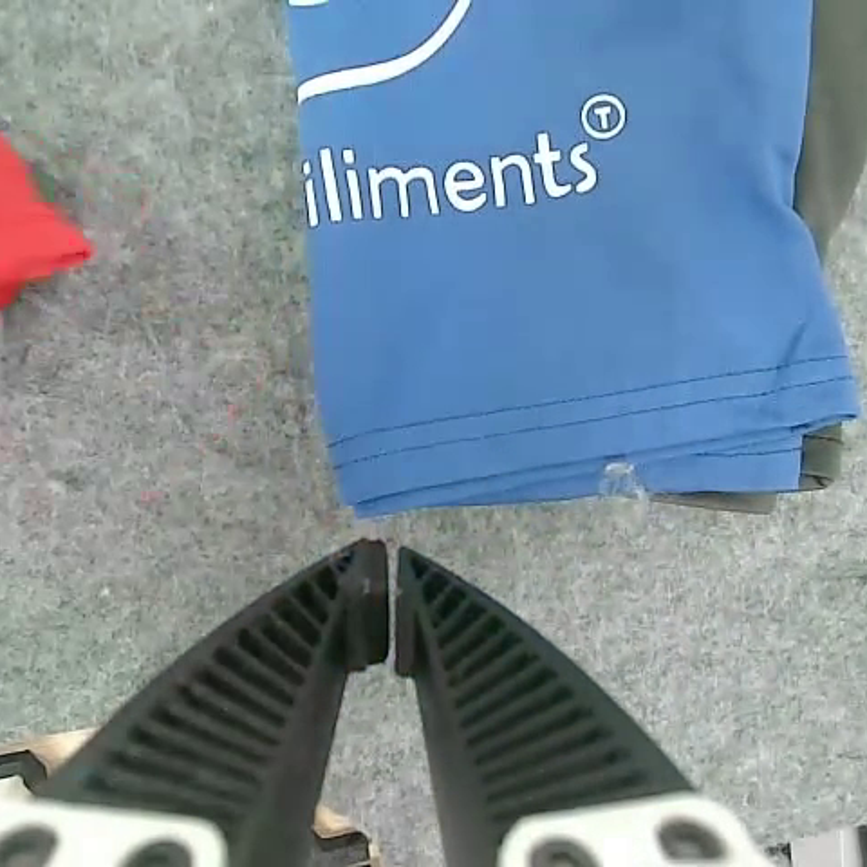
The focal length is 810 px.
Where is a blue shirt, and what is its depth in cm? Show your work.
Location: (548, 237)
Edge pixels: (311, 260), (807, 229)
Apparent size = √((807 − 311)² + (260 − 229)²) = 497 px
Physical size ≈ 14.0 cm
Depth = focal length × physical size ÷ apparent size = 810 × 14.0 ÷ 497 = 22.8 cm
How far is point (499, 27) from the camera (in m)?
0.224
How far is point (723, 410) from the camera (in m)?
0.233
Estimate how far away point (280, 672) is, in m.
0.104
